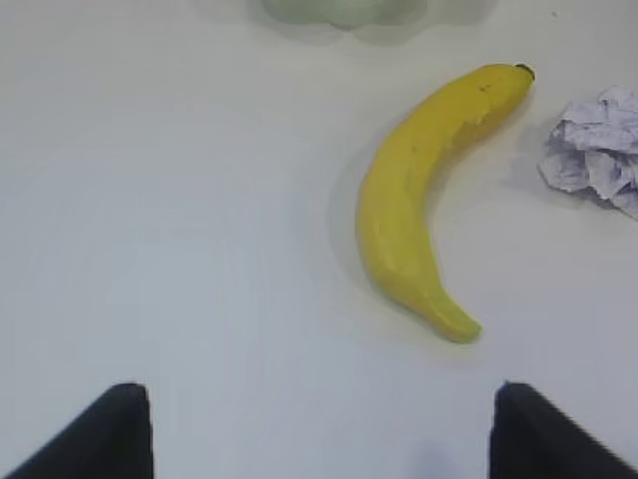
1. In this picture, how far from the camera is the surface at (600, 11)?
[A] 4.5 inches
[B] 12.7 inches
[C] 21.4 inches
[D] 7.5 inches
[C]
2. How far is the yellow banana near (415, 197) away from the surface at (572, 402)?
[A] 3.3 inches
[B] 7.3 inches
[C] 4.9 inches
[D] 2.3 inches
[C]
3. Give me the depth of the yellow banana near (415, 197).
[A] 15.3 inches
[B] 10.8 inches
[A]
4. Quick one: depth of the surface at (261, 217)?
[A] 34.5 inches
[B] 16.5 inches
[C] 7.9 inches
[B]
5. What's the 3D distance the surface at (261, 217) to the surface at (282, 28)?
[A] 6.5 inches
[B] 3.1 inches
[A]
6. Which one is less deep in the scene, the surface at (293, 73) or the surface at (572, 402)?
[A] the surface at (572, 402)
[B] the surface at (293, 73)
[A]
